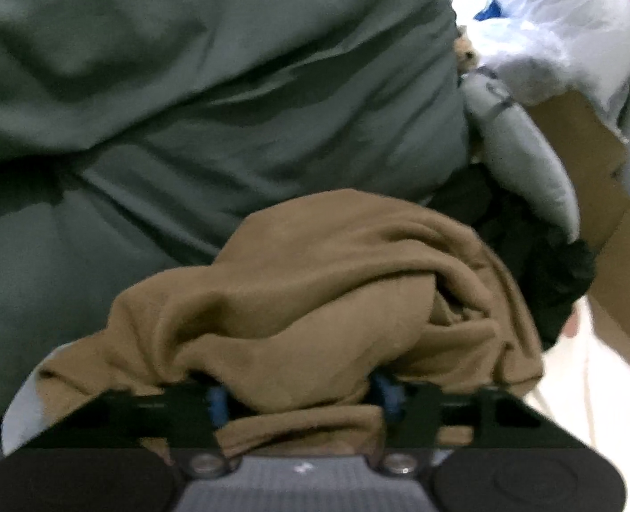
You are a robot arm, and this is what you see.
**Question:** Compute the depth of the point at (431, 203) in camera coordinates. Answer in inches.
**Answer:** Depth: 14.0 in.

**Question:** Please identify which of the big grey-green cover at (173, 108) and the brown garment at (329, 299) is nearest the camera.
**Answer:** Should be the brown garment.

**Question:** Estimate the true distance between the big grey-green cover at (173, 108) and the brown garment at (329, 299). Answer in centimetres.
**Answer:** Estimated: 18.8 cm.

